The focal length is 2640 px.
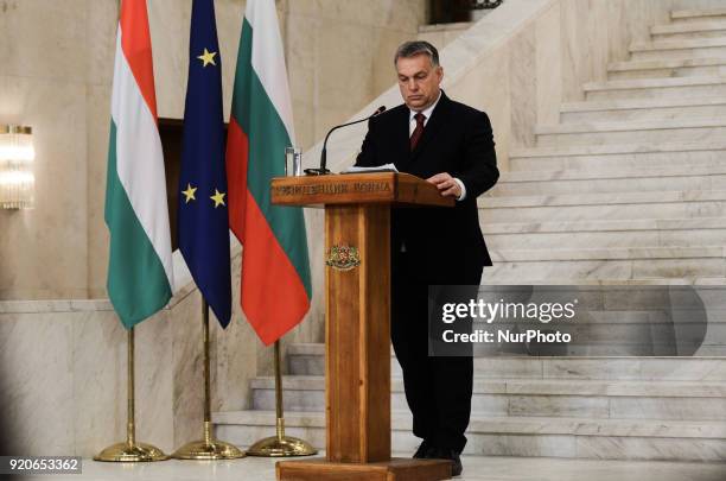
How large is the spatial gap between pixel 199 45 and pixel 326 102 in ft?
36.9

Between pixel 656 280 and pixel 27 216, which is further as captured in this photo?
pixel 27 216

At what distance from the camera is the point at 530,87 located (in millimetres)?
18081

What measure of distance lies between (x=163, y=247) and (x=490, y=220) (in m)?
4.36

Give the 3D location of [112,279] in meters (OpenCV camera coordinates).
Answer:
(-1.16, 0.18, 12.20)

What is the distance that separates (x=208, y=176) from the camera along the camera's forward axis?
12248 millimetres

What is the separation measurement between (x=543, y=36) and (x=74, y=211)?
3592 mm

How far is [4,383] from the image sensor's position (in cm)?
462

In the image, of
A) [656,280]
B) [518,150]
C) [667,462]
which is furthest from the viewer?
[518,150]

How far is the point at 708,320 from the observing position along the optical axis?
42.7 feet

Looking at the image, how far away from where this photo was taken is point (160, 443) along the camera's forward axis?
12.8 m

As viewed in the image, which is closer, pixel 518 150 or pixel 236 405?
pixel 236 405

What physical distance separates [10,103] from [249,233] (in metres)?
6.21

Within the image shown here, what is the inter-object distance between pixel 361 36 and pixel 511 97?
7009 mm

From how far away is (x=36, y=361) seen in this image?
12.0 metres

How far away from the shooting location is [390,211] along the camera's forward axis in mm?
10247

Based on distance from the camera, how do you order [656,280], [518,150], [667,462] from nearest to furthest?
[667,462]
[656,280]
[518,150]

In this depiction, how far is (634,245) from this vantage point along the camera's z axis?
15.0m

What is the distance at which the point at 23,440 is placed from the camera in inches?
467

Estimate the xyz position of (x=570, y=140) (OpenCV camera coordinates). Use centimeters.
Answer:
(142, -68, 1807)

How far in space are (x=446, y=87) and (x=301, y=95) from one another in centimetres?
645

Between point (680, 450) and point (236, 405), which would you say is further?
point (236, 405)

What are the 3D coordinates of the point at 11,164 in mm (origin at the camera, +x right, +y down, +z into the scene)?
(-2411, -521, 18110)
